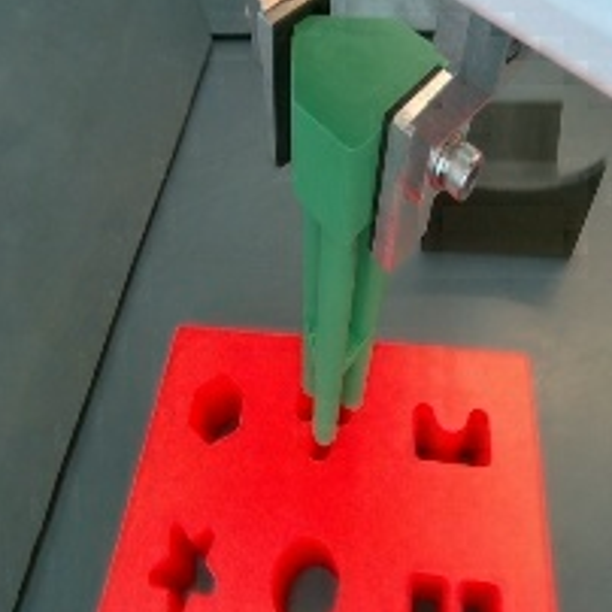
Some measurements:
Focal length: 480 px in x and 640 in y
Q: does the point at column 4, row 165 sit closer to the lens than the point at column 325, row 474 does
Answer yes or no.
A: no
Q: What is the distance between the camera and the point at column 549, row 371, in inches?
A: 13.2in
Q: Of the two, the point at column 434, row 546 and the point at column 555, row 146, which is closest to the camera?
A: the point at column 434, row 546
